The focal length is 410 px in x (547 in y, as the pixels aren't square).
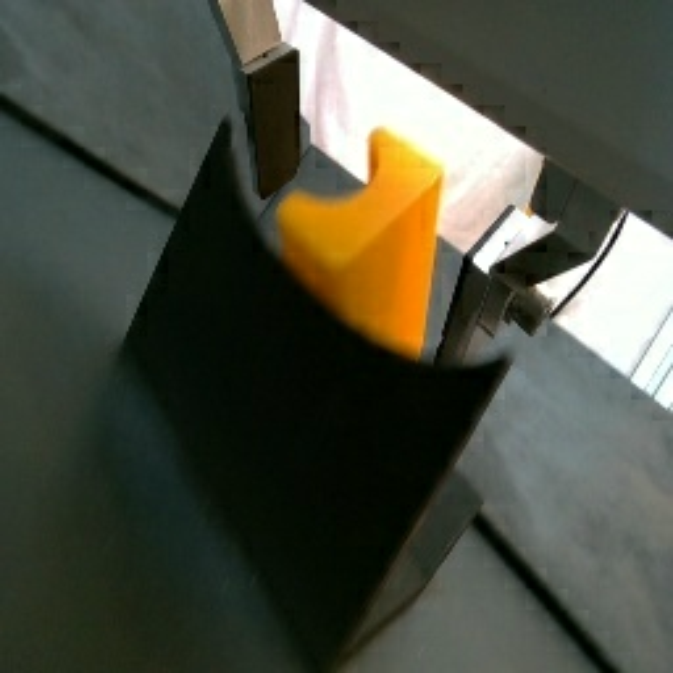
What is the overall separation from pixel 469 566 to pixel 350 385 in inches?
6.55

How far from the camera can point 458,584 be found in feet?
0.656

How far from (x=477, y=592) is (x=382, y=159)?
17.1 centimetres

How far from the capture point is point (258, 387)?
0.409ft

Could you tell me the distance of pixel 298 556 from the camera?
110 millimetres

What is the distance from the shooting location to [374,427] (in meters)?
0.104

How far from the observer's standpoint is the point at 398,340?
0.154 m

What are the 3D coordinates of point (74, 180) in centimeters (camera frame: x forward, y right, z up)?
(27.4, -17.0, 8.0)

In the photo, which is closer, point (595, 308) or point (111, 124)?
point (111, 124)

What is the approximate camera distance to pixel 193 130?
0.412m

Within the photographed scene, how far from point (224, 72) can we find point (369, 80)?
0.933ft

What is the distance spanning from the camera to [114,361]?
145 millimetres

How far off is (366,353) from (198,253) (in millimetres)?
73

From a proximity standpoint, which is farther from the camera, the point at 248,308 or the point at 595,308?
the point at 595,308

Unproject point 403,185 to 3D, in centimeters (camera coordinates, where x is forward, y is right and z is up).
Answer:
(12.5, 2.3, 3.5)

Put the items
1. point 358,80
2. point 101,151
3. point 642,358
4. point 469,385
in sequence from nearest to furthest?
point 469,385 → point 101,151 → point 642,358 → point 358,80

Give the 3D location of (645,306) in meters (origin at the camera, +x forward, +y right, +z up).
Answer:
(0.458, 0.356, 0.028)

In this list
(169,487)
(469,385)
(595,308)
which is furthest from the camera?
(595,308)

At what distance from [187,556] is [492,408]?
0.301 meters

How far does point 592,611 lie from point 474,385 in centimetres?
25.1

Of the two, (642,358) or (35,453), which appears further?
(642,358)

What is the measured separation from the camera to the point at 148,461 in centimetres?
11.9

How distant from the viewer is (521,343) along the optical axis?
1.291 feet
